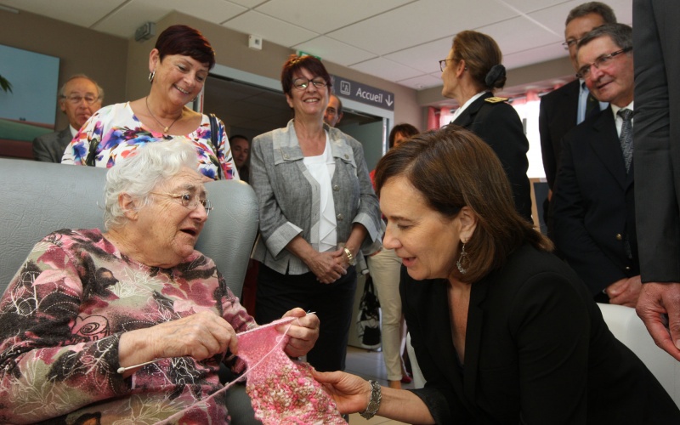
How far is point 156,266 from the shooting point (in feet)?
4.44

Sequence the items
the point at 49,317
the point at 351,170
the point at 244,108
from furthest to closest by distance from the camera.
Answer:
the point at 244,108 → the point at 351,170 → the point at 49,317

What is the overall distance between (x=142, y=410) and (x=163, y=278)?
0.35 meters

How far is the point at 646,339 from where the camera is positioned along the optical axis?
129 cm

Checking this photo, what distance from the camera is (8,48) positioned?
4.14 m

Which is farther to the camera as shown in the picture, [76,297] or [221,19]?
[221,19]

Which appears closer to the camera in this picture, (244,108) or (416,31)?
(416,31)

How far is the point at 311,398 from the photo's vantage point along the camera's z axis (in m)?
1.10

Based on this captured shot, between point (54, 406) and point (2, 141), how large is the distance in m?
3.89

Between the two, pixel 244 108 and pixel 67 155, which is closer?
pixel 67 155

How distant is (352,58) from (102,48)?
2407 millimetres

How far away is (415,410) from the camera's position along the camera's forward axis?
1.23 m

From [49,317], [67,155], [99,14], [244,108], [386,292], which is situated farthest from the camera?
[244,108]

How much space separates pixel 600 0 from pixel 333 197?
10.7 ft

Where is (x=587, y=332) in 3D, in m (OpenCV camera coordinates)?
(0.49, 0.24, 1.03)

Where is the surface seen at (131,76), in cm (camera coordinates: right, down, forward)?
(-192, -125, 479)

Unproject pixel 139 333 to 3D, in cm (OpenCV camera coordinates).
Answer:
(-39, 24, 101)

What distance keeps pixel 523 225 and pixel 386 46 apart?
4.28m

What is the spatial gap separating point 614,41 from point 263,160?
1389 mm

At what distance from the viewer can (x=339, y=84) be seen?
18.4 feet

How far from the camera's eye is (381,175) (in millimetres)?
1185

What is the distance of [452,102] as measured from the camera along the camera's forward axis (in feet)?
21.3

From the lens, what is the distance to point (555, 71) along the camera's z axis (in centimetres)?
554
